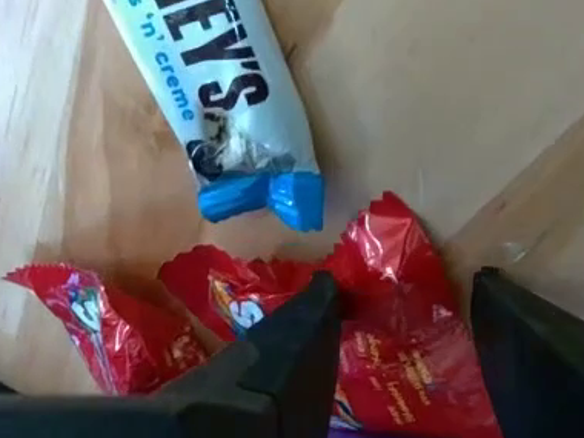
sensor-to-point at (214, 109) distance (cm) = 9.4
depth order the point at (297, 406) vs the point at (275, 177) - farther = point at (275, 177)
real distance the point at (275, 177) to the point at (132, 80) (cm) = 3.7
the point at (457, 223) depth (from camera) (cm) = 9.7
nearest to cam (the point at (132, 80)|the point at (172, 320)) = point at (132, 80)
the point at (0, 219) depth (cm) = 16.1
